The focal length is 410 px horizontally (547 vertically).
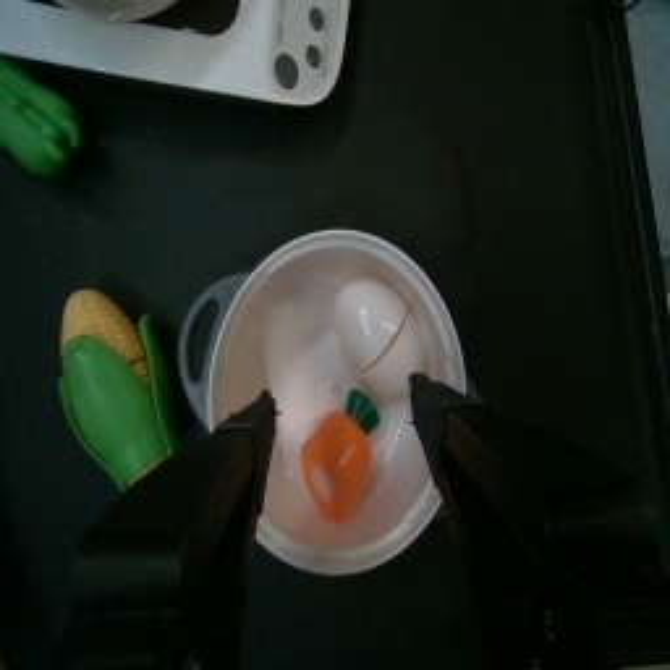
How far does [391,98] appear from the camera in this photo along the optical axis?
9.14 inches

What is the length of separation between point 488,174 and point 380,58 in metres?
0.079

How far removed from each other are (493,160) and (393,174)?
2.32 inches

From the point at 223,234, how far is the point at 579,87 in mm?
217

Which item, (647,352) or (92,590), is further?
(647,352)

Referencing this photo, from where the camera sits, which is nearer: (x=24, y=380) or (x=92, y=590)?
(x=92, y=590)

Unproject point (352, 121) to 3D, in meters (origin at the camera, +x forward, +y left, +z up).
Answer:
(0.231, -0.009, 0.092)

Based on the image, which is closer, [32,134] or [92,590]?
[92,590]

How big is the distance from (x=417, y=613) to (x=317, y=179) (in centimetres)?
20.1

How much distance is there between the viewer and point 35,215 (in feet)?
0.730

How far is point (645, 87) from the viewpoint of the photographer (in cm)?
24.1

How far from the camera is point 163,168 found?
226 millimetres

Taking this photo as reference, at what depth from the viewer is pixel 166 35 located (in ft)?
0.699

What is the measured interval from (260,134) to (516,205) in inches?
5.94

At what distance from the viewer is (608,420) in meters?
0.248

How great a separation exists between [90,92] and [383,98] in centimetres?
16.1

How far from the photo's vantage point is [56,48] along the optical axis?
21.1cm

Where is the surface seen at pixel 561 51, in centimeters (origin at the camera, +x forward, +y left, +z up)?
(23.7, -13.1, 12.6)

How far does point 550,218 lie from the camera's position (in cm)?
24.1

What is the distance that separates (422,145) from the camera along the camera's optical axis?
0.769ft

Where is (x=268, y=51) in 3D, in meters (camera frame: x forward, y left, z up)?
(0.217, 0.036, 0.115)
